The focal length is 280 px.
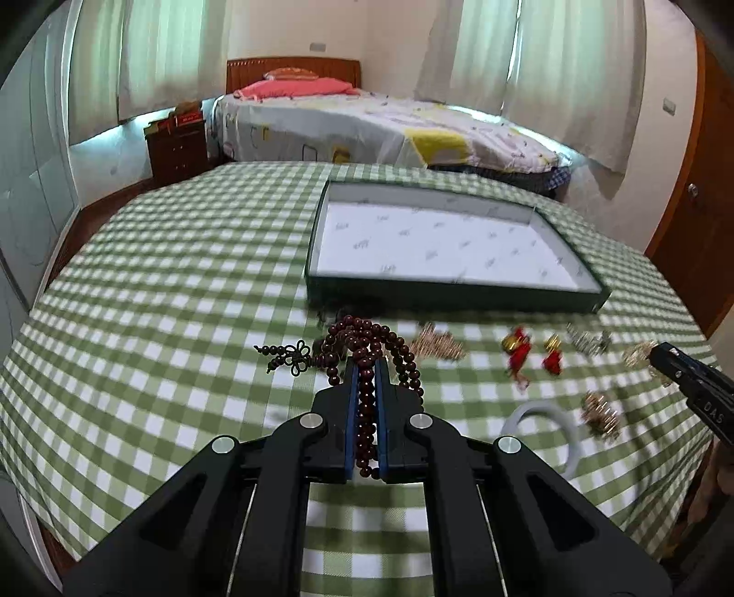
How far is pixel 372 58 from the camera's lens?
208.2 cm

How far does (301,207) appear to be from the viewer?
0.368 metres

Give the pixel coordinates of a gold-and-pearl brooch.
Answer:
(601, 416)

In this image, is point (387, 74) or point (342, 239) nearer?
point (342, 239)

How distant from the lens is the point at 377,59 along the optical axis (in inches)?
80.64

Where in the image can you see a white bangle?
[564, 427]

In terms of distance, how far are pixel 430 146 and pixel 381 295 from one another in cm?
54.3

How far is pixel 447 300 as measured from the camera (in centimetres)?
23.3

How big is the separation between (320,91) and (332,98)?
0.425 meters

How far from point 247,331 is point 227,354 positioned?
26 mm

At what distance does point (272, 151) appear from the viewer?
3.449 feet

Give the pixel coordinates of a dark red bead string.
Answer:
[365, 342]

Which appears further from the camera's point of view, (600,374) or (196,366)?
(600,374)

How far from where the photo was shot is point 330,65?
2.059m

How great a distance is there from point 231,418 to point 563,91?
1.994 meters

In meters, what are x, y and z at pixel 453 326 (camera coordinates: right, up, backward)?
(0.073, -0.026, -0.232)

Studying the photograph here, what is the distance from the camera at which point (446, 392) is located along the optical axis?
18.5 centimetres

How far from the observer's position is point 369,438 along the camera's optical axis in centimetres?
11.0

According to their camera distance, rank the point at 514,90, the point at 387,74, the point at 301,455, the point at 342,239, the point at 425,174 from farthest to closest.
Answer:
the point at 387,74, the point at 514,90, the point at 425,174, the point at 342,239, the point at 301,455

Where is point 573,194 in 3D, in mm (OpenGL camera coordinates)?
(1319, 653, -1375)

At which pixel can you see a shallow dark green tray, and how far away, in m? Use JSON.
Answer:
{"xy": [459, 294], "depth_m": 0.228}
